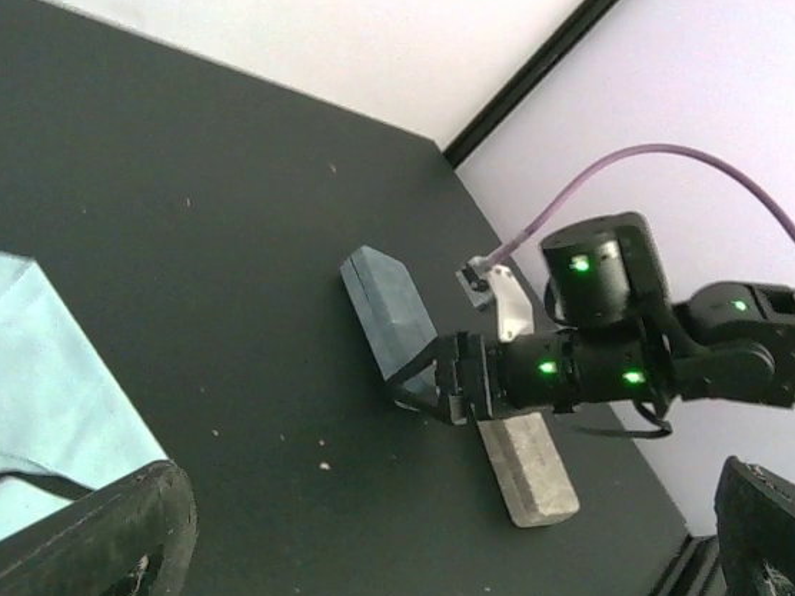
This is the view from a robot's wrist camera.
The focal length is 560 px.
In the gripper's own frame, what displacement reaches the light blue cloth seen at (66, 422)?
208 mm to the left / 115 mm down / 163 mm forward.
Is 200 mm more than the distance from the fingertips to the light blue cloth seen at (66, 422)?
Nope.
